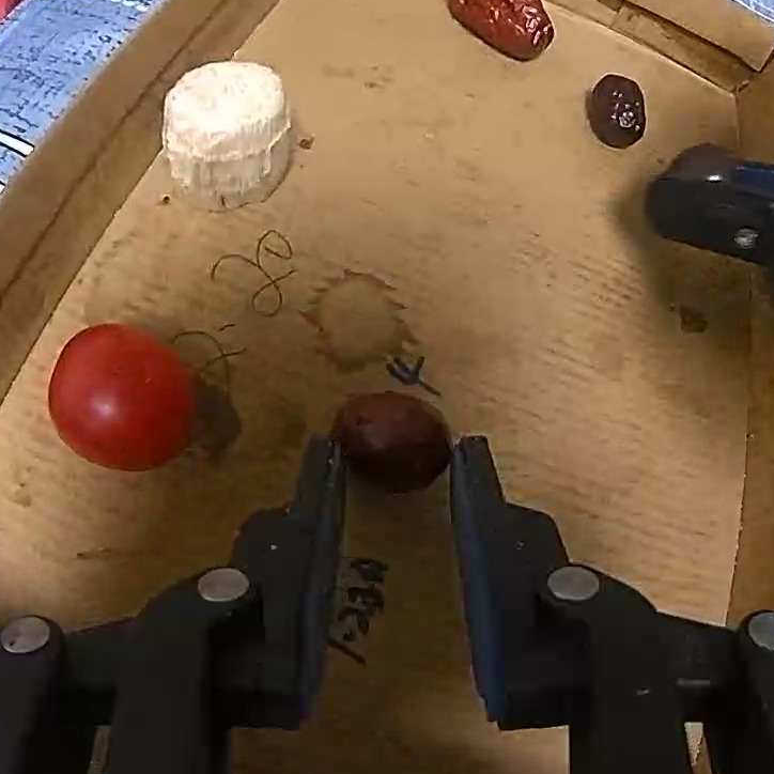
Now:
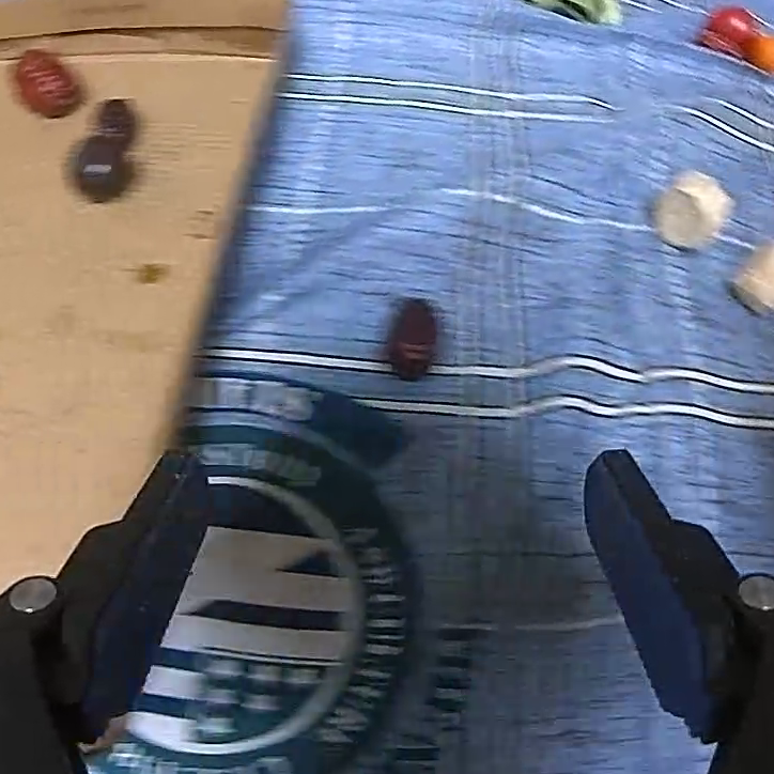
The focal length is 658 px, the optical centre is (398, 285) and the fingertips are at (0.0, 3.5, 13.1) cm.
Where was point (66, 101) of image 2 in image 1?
[538, 45]
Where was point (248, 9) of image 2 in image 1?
[738, 35]
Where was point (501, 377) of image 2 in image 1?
out of view
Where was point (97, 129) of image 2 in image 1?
[604, 105]
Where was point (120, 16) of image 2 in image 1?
out of view
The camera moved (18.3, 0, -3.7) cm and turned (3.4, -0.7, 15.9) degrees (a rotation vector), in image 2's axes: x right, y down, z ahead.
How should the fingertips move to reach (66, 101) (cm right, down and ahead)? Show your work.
In image 1: (538, 45)
Lens distortion: too large to triangulate
Depth ≈ 26.7 cm
Right of the camera ≈ -15.3 cm
Down from the camera ≈ -8.5 cm
Offset = (right, down, depth) - fingertips = (-15.3, -8.5, 26.7) - (0.0, 3.5, 13.1) = (-15.3, -12.0, 13.6) cm
Is that point where the fingertips would close? no
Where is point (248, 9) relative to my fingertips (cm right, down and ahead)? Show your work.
In image 1: (738, 35)
Lens distortion: too large to triangulate
Depth ≈ 28.2 cm
Right of the camera ≈ -7.0 cm
Down from the camera ≈ -12.9 cm
Offset = (right, down, depth) - fingertips = (-7.0, -12.9, 28.2) - (0.0, 3.5, 13.1) = (-7.0, -16.4, 15.1) cm
Is that point where the fingertips would close? no
